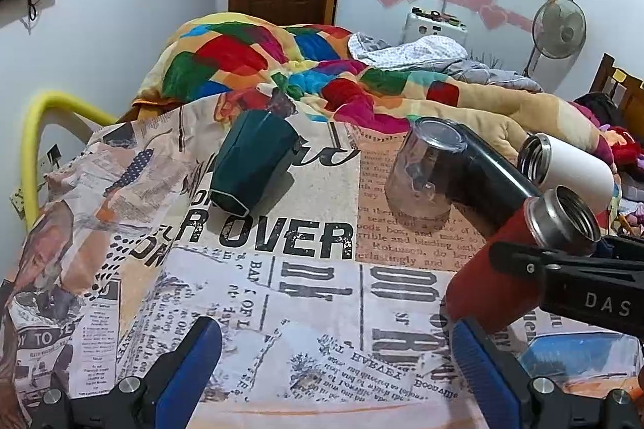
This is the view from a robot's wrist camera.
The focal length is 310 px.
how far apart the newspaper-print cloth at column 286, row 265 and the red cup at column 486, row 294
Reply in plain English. Roughly 6.2 in.
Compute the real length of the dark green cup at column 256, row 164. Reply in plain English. That's around 4.0 in.
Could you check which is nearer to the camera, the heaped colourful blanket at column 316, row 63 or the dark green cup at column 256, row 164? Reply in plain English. The dark green cup is in front.
